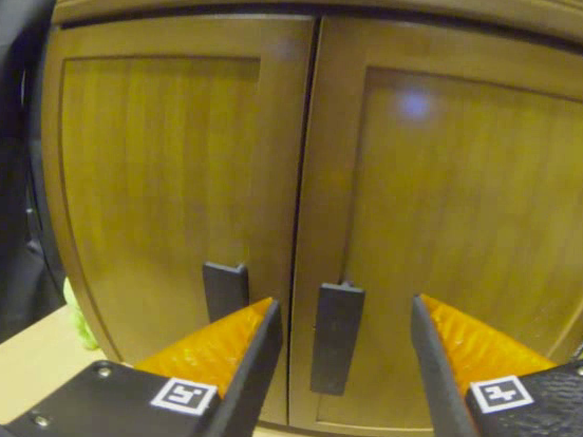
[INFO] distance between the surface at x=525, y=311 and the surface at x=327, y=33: 29.4 centimetres.
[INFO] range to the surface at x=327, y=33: 17.8 centimetres.
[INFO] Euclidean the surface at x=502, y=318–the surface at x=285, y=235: 20.0 centimetres.
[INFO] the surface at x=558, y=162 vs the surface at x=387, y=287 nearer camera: The surface at x=558, y=162.
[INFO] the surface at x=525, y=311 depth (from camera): 23.3 centimetres.
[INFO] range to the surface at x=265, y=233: 25.6 centimetres.
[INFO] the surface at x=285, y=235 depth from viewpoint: 25.2 centimetres.
